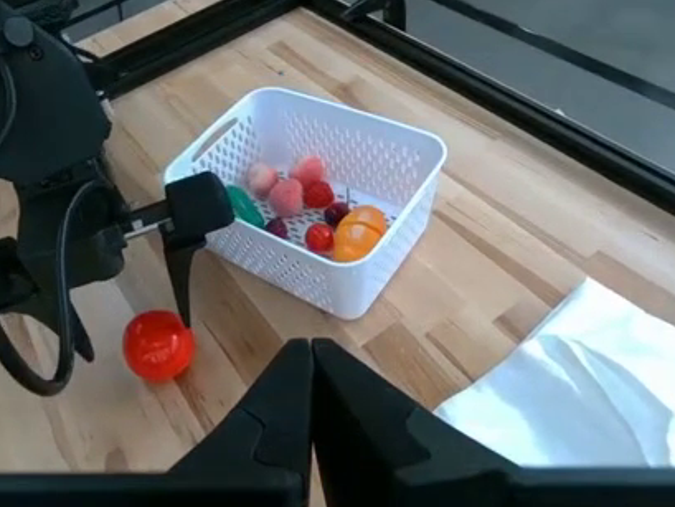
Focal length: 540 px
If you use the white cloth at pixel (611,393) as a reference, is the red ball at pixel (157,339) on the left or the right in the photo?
left
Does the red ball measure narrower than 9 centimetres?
yes
